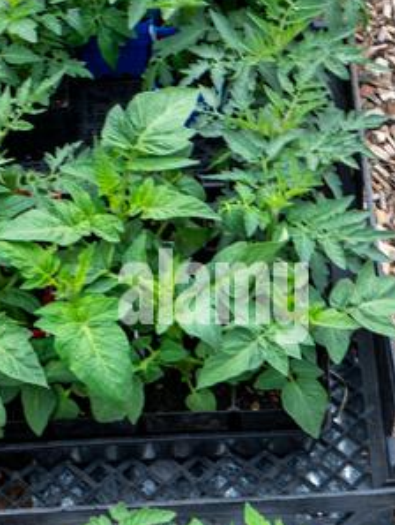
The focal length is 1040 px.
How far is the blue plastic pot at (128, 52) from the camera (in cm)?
345.1
